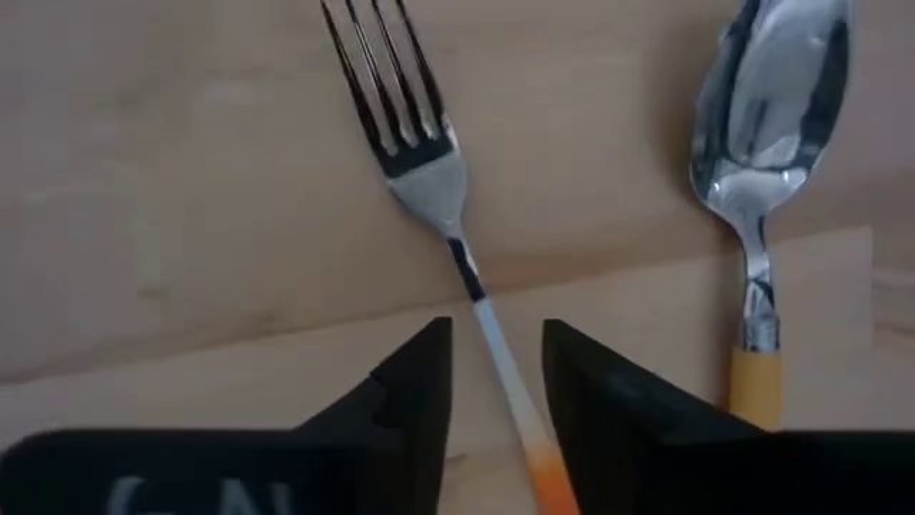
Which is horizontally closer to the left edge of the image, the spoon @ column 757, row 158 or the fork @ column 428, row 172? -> the fork
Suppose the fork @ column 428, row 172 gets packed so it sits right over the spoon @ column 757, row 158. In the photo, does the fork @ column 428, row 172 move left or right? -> right
